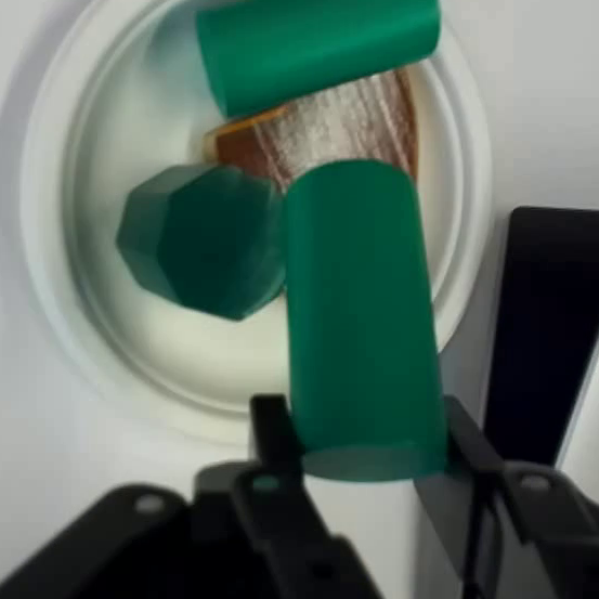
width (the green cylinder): 0.029 m.
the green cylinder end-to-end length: 0.066 m.
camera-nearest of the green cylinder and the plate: The green cylinder.
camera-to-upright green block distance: 0.199 m.
